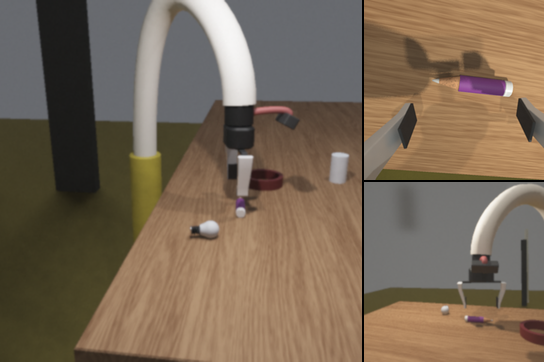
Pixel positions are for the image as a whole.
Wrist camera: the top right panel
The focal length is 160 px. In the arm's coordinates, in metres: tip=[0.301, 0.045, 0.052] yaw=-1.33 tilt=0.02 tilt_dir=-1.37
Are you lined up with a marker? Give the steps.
Marker: pixel (478, 85)
Spot straight below the gripper: (465, 92)
Offset right in the picture ≈ 0.015 m
Offset up in the picture ≈ 0.010 m
Picture right, in the arm's axes = (cos(yaw), sin(yaw)) = (cos(-1.33), sin(-1.33)) = (0.238, -0.971)
Picture up, in the arm's axes = (-sin(yaw), cos(yaw)) = (0.971, 0.238)
Move = offset right × picture right + offset up × picture up = 0.015 × (0.238, -0.971) + 0.010 × (0.971, 0.238) = (0.013, -0.012) m
New position = tip + move = (0.301, 0.045) + (0.013, -0.012) = (0.314, 0.033) m
Length of the move = √(0.013² + (-0.012)²) = 0.018 m
Lined up (within 0.02 m)? 0.018 < 0.02, so yes
